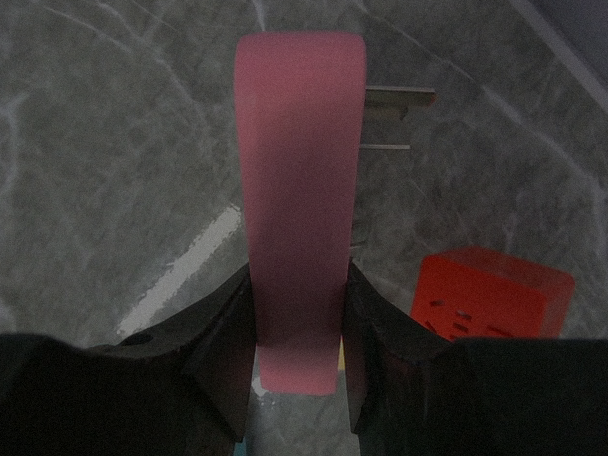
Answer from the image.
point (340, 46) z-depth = 8.3 centimeters
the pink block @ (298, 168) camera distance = 9.1 centimeters
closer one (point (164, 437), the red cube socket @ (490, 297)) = point (164, 437)
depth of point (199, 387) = 7.4 centimeters
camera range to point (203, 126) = 23.5 centimeters
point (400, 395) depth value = 4.9 centimeters
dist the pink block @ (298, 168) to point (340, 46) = 2.9 centimeters
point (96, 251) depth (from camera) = 25.7 centimeters
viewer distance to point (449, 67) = 21.7 centimeters
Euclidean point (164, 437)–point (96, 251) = 22.5 centimeters
